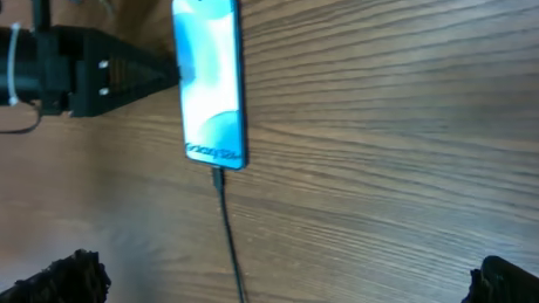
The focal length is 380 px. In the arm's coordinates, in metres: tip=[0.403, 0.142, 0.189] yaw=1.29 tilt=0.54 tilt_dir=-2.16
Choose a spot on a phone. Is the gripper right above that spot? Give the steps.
Phone: pixel (205, 12)
Going straight down, the gripper lands at: (438, 120)
Error right in the image: about -0.196 m
Error up in the image: about 0.074 m
Image right, in the arm's axes = (cos(yaw), sin(yaw)) = (cos(1.29), sin(1.29)) = (0.277, 0.961)
Image up, in the arm's axes = (-sin(yaw), cos(yaw)) = (-0.961, 0.277)
Move = error right * image right + error up * image up = -0.196 * (0.277, 0.961) + 0.074 * (-0.961, 0.277) = (-0.125, -0.168) m
Goal = tip + move = (0.403, 0.142) + (-0.125, -0.168) = (0.278, -0.026) m
Distance to move = sqrt((-0.125)^2 + (-0.168)^2) = 0.209 m
Lined up (within 0.02 m)? 0.209 >= 0.02, so no
